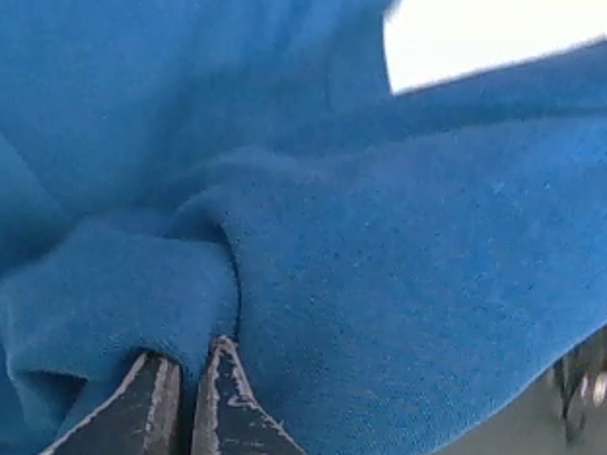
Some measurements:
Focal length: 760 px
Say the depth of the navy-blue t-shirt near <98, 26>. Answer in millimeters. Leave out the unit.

235

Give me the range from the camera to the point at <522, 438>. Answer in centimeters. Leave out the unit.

38.9

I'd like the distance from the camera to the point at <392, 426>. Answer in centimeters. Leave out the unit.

15.4

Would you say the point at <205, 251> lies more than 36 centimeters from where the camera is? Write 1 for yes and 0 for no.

0

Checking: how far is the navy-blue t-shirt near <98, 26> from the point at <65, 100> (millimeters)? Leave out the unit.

26

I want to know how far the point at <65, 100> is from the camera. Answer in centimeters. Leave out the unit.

22.9

